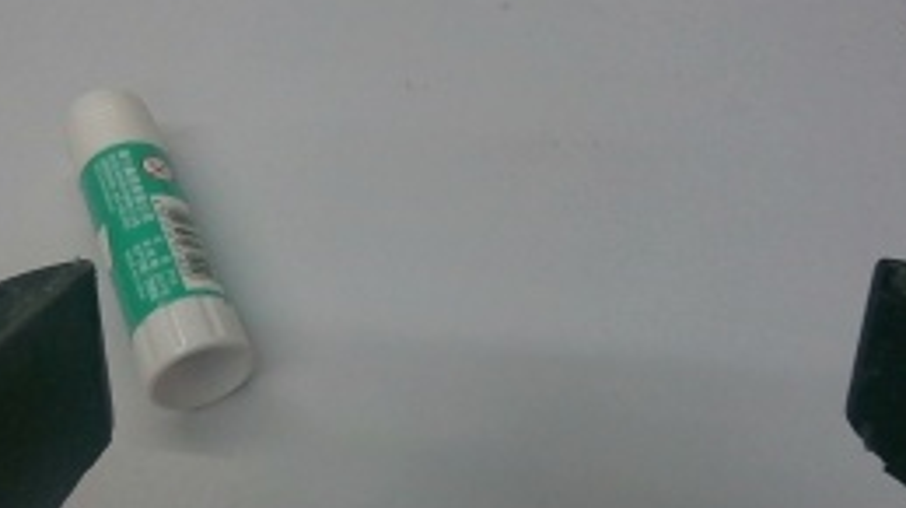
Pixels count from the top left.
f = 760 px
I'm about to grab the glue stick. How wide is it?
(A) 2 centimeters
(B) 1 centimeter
A
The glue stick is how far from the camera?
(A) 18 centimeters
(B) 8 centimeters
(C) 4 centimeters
A
